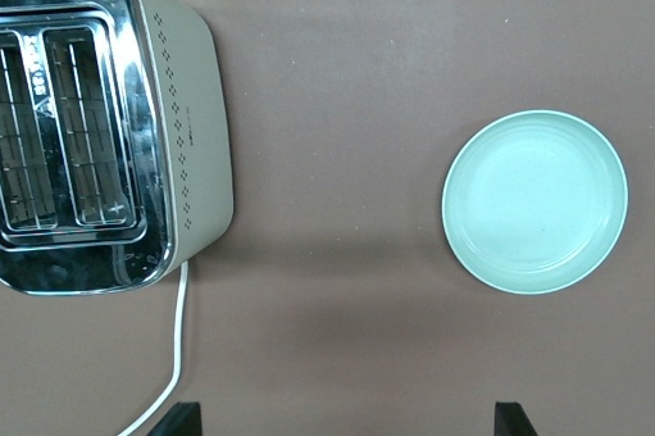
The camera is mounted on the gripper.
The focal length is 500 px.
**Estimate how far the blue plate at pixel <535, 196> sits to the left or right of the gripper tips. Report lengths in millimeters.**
right 179

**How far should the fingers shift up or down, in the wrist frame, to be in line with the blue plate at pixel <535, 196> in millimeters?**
up 59

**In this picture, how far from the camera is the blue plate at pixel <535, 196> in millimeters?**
543

